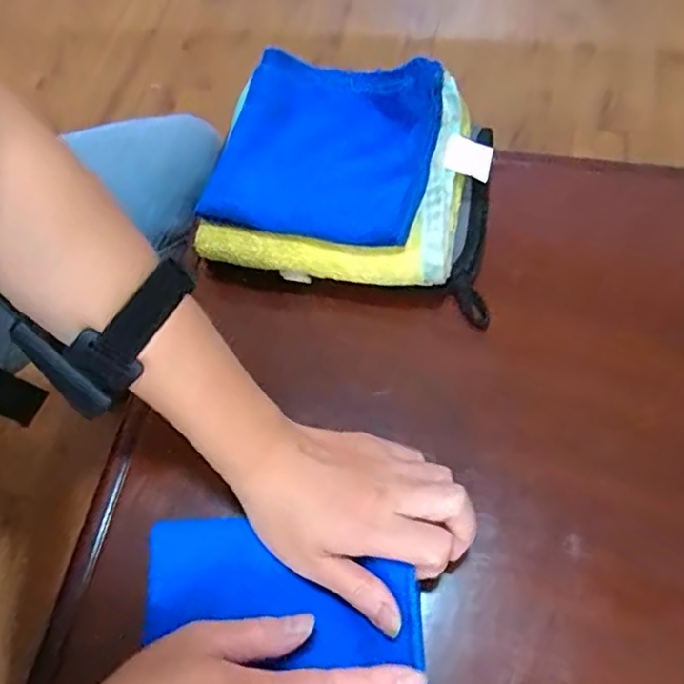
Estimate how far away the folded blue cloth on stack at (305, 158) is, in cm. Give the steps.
Edges: (221, 149), (434, 149)
True size: about 14.8 cm
Size in the image = 434 - 221 = 213 px
Focal length: about 640 px
Depth = focal length * true size / size in the image = 640 * 14.8 / 213 = 44.5 cm
